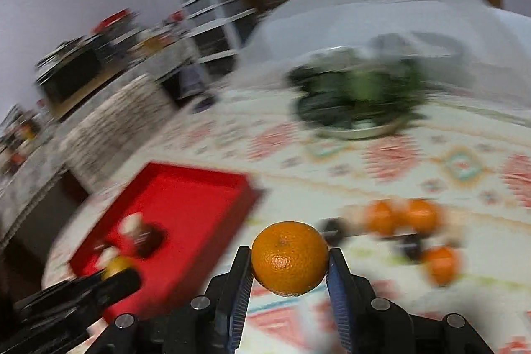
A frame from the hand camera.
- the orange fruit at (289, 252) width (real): 1.4 in
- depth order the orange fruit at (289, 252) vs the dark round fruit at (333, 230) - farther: The dark round fruit
